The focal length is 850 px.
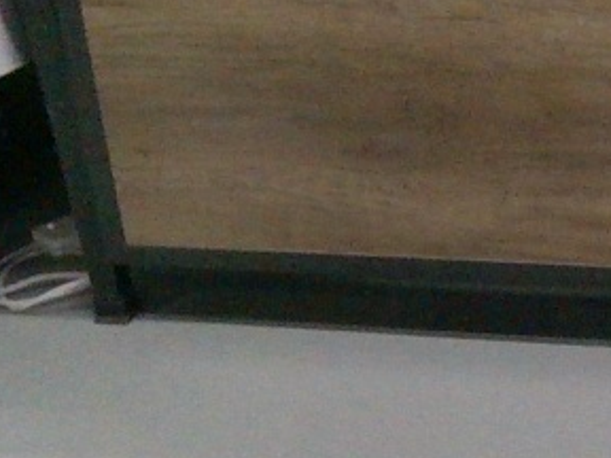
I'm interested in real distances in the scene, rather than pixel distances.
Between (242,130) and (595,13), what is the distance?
433 mm

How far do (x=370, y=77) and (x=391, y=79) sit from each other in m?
0.02

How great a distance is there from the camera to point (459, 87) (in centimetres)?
96.6

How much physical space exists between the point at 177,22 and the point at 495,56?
0.36 meters

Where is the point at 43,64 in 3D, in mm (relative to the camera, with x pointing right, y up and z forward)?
(-307, 192, 1107)

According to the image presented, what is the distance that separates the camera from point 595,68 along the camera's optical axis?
91.2 centimetres

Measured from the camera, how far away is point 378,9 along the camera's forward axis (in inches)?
37.59

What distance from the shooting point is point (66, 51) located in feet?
3.58

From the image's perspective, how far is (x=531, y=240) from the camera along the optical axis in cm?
102.1

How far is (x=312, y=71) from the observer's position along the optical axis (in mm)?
1007

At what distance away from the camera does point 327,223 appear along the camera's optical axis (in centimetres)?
109.2

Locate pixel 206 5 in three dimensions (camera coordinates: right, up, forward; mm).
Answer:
(-105, 247, 1010)

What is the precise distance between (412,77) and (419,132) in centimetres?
6.5

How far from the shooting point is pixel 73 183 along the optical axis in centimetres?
117.5

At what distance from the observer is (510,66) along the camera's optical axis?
3.079ft

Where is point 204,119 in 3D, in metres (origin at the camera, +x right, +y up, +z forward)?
(-0.117, 0.128, 1.075)
